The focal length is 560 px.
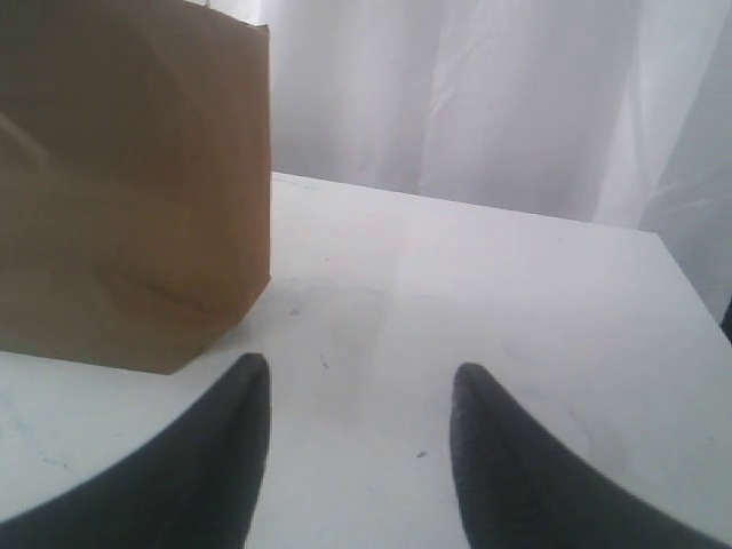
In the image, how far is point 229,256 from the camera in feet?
1.327

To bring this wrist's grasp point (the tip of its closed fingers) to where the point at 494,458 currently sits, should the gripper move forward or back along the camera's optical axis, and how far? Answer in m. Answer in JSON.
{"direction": "back", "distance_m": 0.030}

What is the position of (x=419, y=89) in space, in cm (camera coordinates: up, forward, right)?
(21.7, 76.2, 7.3)

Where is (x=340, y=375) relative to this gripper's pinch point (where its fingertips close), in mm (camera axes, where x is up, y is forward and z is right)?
(-61, 298, -18)

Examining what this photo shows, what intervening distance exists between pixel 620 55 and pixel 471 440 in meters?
0.711

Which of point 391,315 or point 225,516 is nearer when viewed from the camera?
point 225,516

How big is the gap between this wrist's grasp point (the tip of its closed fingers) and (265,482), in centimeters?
24.1

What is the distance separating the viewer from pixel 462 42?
0.725 metres

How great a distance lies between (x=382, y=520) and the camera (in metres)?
0.317

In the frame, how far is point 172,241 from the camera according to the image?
38.3cm

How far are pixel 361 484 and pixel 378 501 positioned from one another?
1.4 centimetres

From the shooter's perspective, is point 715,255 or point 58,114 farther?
point 715,255

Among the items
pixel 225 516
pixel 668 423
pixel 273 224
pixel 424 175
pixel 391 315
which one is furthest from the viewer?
pixel 424 175

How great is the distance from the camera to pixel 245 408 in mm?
94

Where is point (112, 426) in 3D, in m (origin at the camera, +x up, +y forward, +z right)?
(-0.109, 0.353, -0.157)

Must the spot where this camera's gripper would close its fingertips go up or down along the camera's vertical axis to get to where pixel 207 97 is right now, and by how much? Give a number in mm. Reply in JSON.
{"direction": "up", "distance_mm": 128}

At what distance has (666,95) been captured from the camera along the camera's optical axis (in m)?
0.694

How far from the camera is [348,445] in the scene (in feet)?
1.185

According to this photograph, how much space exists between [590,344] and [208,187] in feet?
1.117

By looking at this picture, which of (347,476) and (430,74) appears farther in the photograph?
(430,74)

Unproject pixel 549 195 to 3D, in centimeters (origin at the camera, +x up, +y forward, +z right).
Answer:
(7.8, 79.2, 25.9)

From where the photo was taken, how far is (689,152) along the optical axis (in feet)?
2.350

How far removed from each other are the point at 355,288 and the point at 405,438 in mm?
182

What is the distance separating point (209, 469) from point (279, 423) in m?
0.309

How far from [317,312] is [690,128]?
533 mm

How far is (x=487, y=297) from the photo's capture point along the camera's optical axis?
1.763ft

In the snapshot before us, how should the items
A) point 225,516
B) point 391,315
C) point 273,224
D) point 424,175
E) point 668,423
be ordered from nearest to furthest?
point 225,516 → point 668,423 → point 391,315 → point 273,224 → point 424,175
